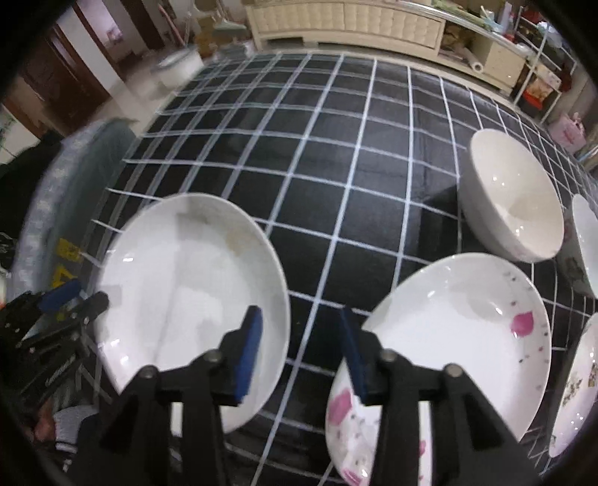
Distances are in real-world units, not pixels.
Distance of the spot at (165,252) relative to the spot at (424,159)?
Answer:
roughly 24.5 centimeters
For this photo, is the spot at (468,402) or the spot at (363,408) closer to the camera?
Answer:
the spot at (468,402)
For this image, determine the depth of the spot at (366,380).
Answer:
roughly 6.9 centimeters
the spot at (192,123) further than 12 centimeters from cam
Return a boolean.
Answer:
true
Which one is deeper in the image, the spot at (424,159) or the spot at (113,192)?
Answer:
the spot at (113,192)
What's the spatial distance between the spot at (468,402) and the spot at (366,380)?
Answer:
roughly 4.0 centimeters
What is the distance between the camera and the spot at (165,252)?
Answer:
roughly 16.8 centimeters
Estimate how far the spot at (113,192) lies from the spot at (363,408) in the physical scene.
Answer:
roughly 35.9 centimeters
